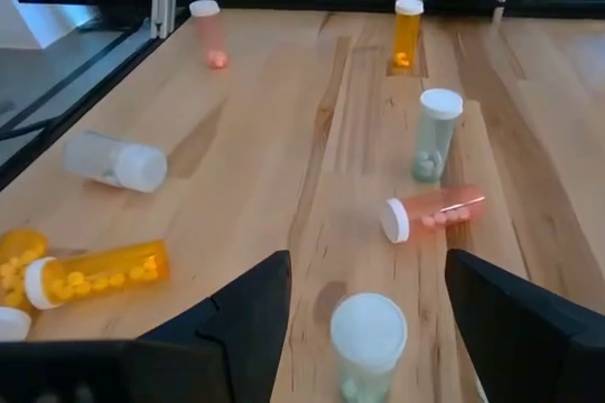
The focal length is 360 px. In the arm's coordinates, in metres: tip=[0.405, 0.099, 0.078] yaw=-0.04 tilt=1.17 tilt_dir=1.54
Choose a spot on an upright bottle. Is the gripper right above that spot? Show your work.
Upright bottle: pixel (366, 344)
Where the gripper would land: (371, 309)
Offset right in the picture: about -0.002 m
Offset up in the picture: about -0.012 m
Picture right, in the arm's axes = (cos(yaw), sin(yaw)) = (cos(-0.04), sin(-0.04)) = (0.999, -0.040)
Picture up, in the arm's axes = (-sin(yaw), cos(yaw)) = (0.040, 0.999)
Move = offset right * picture right + offset up * picture up = -0.002 * (0.999, -0.040) + (-0.012) * (0.040, 0.999) = (-0.002, -0.012) m
Target = tip + move = (0.405, 0.099) + (-0.002, -0.012) = (0.403, 0.087) m
Length of the move = sqrt((-0.002)^2 + (-0.012)^2) = 0.012 m
Lined up (within 0.02 m)? 0.012 < 0.02, so yes
